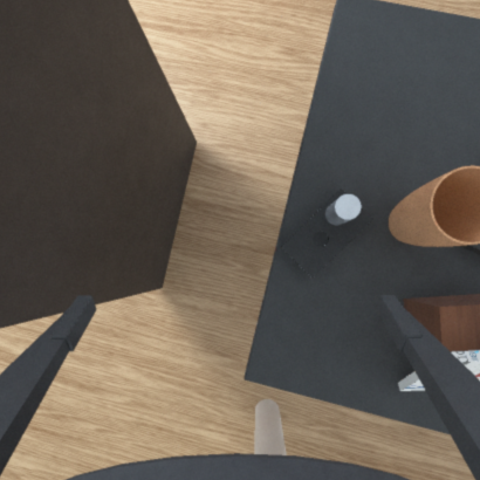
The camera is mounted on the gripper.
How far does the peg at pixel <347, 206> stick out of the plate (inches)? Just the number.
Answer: 2.0
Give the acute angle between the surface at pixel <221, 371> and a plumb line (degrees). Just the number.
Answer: 90
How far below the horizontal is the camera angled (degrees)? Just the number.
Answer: 84
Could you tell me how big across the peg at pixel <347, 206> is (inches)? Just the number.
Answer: 1.2
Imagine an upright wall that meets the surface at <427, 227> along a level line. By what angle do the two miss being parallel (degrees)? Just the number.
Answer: 0
